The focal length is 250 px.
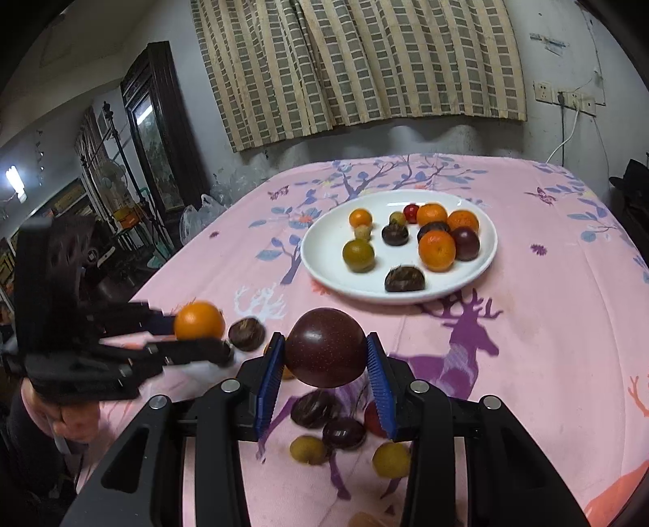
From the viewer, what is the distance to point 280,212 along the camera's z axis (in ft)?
1.699

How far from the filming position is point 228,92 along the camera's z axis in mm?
983

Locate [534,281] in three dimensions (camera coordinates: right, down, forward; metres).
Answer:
(0.235, 0.007, 0.209)

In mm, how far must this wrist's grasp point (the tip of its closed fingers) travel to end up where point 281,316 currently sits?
162

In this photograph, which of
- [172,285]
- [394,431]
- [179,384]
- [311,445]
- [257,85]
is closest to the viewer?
[394,431]

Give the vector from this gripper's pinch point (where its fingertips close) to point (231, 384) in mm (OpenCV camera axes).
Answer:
(-34, 1, -53)

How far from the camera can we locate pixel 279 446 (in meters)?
0.166

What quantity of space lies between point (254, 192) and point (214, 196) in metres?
0.914

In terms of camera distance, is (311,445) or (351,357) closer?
(351,357)

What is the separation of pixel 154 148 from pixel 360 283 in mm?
1782

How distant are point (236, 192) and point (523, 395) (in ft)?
4.333

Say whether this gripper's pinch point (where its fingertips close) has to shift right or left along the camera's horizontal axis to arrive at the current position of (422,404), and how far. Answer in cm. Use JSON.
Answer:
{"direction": "right", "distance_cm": 3.0}

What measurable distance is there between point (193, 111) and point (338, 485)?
1.816m

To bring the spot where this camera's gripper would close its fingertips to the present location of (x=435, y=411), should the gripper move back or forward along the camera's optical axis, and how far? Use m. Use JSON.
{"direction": "back", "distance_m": 0.067}

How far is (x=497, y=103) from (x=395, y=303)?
0.904m

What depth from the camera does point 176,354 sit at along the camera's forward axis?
0.422 ft

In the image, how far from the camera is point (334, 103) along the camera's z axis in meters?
0.826

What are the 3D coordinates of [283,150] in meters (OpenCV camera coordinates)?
(-0.222, -0.660, 1.179)

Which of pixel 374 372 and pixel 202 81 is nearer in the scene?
pixel 374 372

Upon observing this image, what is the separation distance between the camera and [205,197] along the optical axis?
1.176m

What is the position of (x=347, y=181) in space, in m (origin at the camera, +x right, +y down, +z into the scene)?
(0.049, -0.216, 0.542)

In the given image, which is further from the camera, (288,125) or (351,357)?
(288,125)

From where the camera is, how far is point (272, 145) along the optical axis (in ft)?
3.891

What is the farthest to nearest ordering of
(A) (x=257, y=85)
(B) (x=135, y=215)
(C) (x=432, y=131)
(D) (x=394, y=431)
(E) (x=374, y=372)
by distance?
(B) (x=135, y=215), (A) (x=257, y=85), (C) (x=432, y=131), (E) (x=374, y=372), (D) (x=394, y=431)

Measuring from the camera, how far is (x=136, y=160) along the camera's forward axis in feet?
4.585

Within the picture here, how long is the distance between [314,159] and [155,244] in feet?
6.102

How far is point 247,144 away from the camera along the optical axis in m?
1.164
